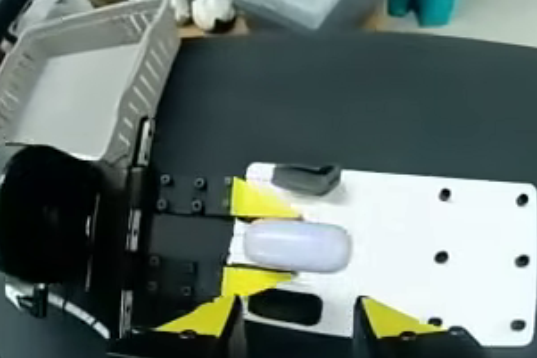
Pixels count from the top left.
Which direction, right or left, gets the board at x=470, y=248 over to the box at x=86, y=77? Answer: left
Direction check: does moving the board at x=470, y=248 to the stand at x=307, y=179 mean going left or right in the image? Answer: left
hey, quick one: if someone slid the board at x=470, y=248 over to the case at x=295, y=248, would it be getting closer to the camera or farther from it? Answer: closer
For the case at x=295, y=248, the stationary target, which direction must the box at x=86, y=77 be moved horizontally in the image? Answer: right
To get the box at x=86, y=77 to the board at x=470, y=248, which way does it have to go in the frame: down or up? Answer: down
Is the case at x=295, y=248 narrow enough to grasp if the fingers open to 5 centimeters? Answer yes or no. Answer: yes
